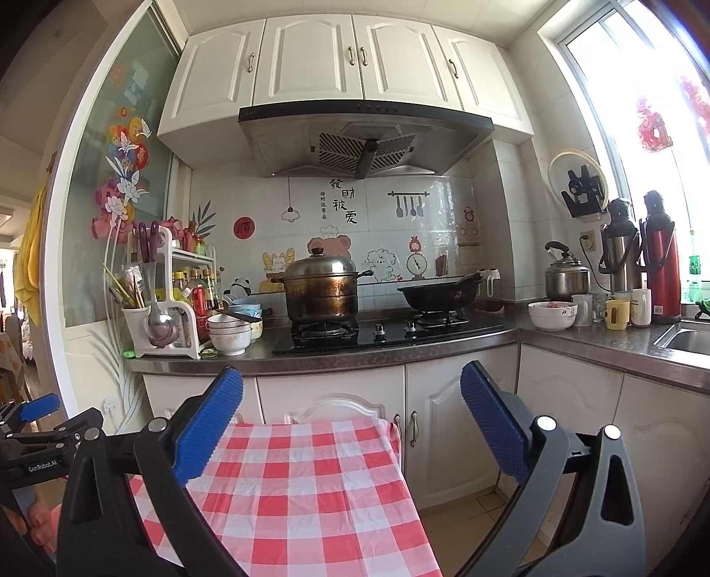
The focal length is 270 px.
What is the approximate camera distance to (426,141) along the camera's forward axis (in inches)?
37.56

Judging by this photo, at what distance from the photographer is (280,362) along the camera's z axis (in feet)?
2.180

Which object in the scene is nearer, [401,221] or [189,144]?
[189,144]

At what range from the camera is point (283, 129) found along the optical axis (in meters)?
0.799

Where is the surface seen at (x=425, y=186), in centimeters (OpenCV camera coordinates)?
(37.2, -51.6, 126.3)

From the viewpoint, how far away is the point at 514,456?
65 millimetres

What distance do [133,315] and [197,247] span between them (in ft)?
1.352

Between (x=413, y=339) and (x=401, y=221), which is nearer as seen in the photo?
(x=413, y=339)

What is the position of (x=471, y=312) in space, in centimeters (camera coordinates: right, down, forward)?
(53.4, 10.4, 112.9)

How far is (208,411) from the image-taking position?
0.284 ft

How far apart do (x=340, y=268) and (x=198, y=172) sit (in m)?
0.947

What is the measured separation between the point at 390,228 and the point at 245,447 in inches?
41.98

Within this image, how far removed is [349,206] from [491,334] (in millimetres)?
836

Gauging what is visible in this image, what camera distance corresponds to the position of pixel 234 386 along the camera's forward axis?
11.0cm

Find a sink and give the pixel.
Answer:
(688, 340)

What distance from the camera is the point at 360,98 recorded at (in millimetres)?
819

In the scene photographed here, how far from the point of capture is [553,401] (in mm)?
582

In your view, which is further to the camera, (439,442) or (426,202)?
(426,202)
